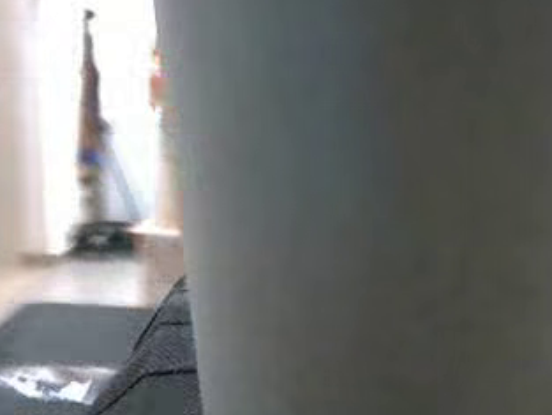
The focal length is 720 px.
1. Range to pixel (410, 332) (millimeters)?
50 mm.
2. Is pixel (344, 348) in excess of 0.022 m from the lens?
Yes.
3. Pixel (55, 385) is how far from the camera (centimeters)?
62.9 cm.
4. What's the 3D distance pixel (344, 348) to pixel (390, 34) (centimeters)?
2.3 cm.
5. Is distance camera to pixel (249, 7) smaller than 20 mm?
No.
